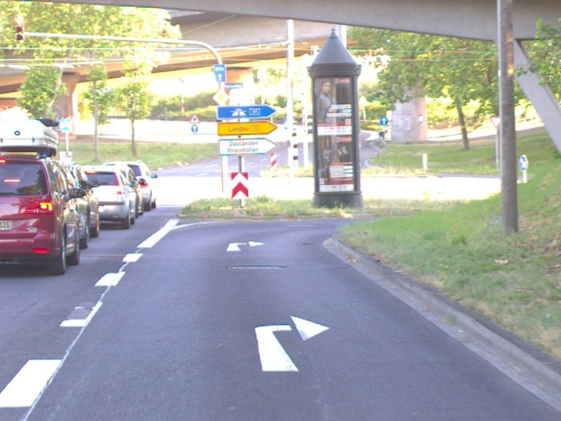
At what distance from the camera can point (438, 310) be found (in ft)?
64.2

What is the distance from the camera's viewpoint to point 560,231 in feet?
89.7

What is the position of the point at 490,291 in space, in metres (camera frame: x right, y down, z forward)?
(2.01, 0.77, 18.85)

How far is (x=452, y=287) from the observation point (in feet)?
67.6

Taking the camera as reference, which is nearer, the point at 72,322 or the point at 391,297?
the point at 72,322

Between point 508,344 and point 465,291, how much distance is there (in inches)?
152

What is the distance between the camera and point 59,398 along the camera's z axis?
493 inches

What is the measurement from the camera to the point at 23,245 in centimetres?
2589

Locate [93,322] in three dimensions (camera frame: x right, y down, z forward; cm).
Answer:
(-174, 103, 1848)

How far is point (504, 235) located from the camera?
29.3 meters

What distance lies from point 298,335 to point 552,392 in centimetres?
419

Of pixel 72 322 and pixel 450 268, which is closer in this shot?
pixel 72 322

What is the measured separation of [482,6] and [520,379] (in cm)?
3716

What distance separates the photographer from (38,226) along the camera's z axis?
26.0 meters

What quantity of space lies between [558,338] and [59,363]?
3.75m

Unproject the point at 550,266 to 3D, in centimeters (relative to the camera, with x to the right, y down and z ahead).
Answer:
(313, 65, 2285)

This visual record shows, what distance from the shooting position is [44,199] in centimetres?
2602

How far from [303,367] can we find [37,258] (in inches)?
492

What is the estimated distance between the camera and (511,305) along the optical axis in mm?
17388

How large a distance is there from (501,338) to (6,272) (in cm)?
1187
